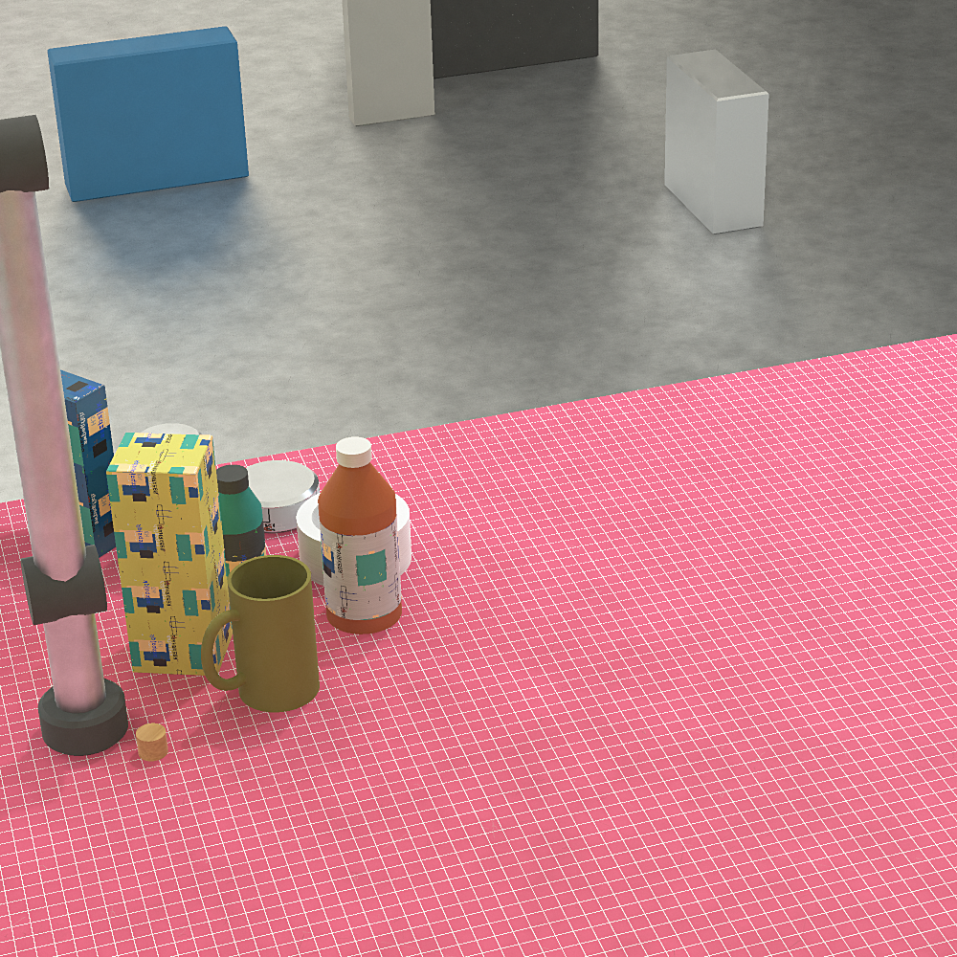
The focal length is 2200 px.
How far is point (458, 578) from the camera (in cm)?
200.1
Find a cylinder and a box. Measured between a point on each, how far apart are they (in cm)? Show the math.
Cylinder: pixel (151, 742), depth ~ 177.3 cm
Box: pixel (168, 549), depth ~ 181.8 cm
Gap in the image plane ~ 15.4 cm
Depth gap = 181.8 - 177.3 = 4.5 cm
Total distance = sqrt(gap in the image plane**2 + depth gap**2) = sqrt(15.4**2 + 4.5**2) = 16.0 cm
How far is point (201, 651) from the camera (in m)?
1.79
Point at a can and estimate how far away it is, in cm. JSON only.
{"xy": [281, 492], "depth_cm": 207.1}
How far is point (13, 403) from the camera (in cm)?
164.1
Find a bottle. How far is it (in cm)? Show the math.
Position in the image: (359, 544)
Edges: (353, 437), (364, 634)
Size in the image = sqrt((364 - 353)**2 + (634 - 437)**2) = 197 px
Actual size ~ 18.0 cm
Distance = focal length * actual size / size in the image = 2200 * 18.0 / 197 = 201.0 cm
